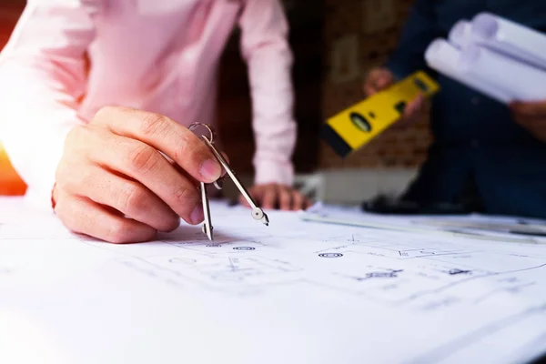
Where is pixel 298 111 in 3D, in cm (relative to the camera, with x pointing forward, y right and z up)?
(366, 21, 56)

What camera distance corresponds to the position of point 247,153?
4371mm

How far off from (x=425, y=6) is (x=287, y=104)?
49cm

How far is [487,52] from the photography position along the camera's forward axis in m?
0.70

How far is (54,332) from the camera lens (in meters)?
0.20

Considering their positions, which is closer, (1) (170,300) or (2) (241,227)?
(1) (170,300)

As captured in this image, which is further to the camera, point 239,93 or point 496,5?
point 239,93

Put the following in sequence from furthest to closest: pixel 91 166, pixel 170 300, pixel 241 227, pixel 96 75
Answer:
pixel 96 75 > pixel 241 227 > pixel 91 166 > pixel 170 300

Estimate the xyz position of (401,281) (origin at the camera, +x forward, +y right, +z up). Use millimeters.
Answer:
(283, 80, -62)

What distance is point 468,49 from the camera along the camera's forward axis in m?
0.72

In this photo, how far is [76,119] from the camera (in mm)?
529

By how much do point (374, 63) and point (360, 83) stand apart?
0.50 feet

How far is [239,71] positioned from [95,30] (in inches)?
150

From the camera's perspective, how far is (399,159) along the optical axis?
2680mm

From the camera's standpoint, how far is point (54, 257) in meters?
0.33

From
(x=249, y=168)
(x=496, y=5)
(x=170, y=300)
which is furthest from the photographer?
(x=249, y=168)

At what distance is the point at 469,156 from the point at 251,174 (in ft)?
10.7

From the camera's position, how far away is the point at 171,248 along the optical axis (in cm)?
37

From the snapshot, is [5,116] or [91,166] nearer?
[91,166]

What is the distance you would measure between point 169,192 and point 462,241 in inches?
12.1

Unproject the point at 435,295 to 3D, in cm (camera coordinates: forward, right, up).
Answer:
(26, 9, -6)

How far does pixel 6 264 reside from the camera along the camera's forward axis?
31 cm

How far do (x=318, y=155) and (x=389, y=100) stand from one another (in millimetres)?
2746
